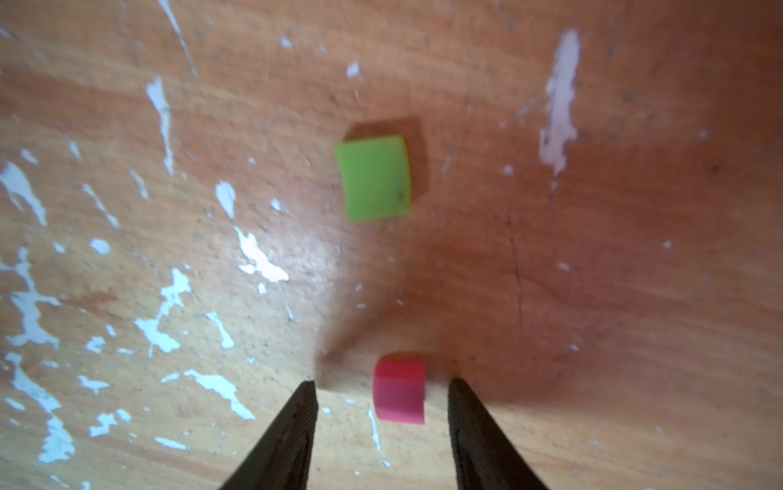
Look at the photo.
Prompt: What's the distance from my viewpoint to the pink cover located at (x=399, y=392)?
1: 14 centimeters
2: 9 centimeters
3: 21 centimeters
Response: 2

